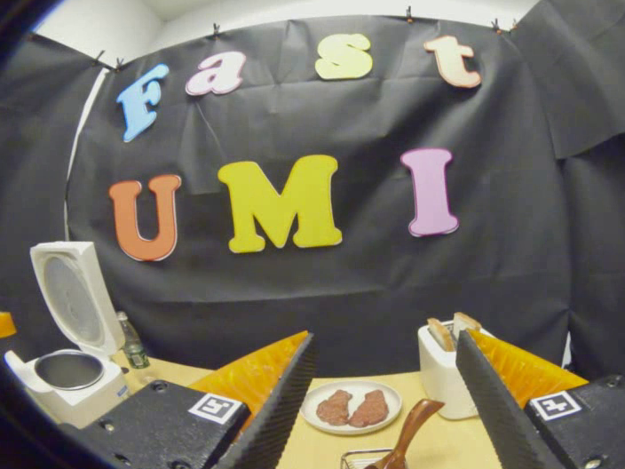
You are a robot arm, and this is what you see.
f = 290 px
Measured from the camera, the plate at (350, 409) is 0.485m away.
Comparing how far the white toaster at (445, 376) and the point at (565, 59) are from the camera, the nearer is the white toaster at (445, 376).
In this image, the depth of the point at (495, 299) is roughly 0.735m.
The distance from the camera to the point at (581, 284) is 0.582m.
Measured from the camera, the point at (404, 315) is 0.801m away.
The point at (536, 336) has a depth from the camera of 0.672m.
